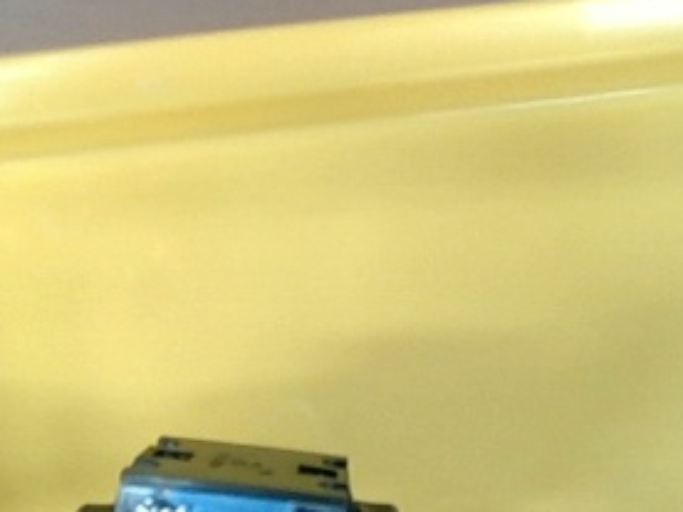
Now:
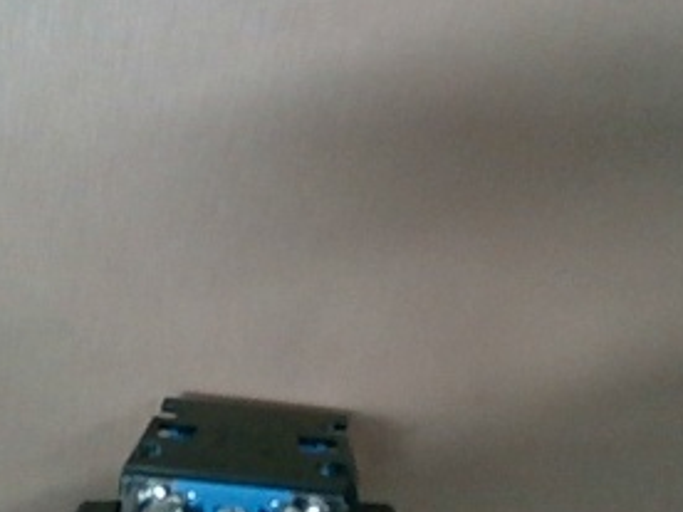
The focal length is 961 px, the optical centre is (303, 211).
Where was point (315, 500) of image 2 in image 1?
moved
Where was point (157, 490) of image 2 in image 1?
moved
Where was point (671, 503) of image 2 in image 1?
out of view
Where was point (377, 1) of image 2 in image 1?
out of view
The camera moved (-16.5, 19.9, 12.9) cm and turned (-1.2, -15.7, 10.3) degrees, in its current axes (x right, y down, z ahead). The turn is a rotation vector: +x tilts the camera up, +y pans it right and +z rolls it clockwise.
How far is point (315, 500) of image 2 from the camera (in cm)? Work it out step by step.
Same point in image 1: it moved, so can't triangulate
Depth ≈ 13.8 cm
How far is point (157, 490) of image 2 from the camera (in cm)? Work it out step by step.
Same point in image 1: it moved, so can't triangulate
Depth ≈ 13.9 cm
